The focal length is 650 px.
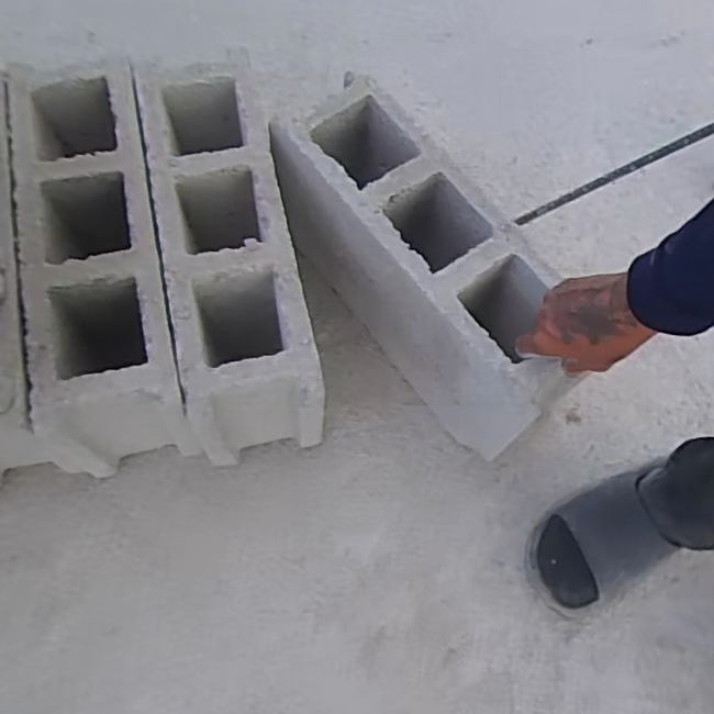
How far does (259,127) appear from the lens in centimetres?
64.7

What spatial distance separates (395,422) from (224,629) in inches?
11.23

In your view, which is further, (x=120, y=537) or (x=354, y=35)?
(x=354, y=35)

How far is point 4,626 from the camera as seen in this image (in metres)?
0.65

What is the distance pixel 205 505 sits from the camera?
69.8 cm

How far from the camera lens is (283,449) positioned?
722 mm

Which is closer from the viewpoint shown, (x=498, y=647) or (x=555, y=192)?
(x=498, y=647)

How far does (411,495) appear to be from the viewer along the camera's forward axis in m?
0.72

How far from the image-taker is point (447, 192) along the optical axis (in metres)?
0.65

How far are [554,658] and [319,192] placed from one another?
537mm

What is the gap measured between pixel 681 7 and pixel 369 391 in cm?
80.2

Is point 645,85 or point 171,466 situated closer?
point 171,466

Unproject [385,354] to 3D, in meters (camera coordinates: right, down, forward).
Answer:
(0.033, -0.003, 0.771)

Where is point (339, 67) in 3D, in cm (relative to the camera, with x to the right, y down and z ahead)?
(-2.4, -40.7, 91.0)

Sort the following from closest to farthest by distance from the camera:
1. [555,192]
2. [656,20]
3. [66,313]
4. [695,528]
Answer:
[66,313], [695,528], [555,192], [656,20]

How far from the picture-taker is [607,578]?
25.67 inches

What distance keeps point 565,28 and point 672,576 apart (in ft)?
2.56

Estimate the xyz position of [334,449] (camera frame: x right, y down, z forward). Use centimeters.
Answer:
(-2.5, 10.4, 72.6)

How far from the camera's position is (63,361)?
55.1 cm

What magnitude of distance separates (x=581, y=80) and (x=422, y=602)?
2.499 ft

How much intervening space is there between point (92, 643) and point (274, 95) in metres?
0.71

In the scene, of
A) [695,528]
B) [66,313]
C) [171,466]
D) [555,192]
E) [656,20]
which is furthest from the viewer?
[656,20]

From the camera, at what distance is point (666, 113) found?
36.97 inches
